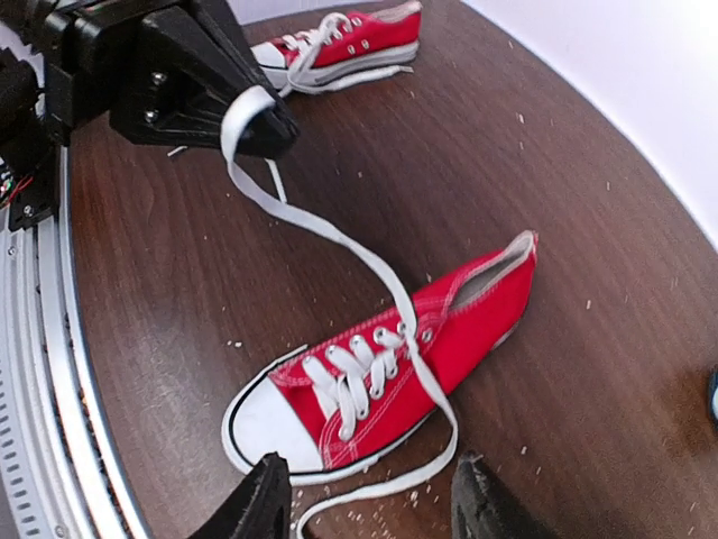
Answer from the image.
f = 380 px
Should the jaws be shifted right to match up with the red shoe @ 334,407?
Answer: no
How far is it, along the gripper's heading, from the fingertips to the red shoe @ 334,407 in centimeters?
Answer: 10.4 cm
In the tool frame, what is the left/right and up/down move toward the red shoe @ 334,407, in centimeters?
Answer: 2.0 cm to the left, 7.8 cm down
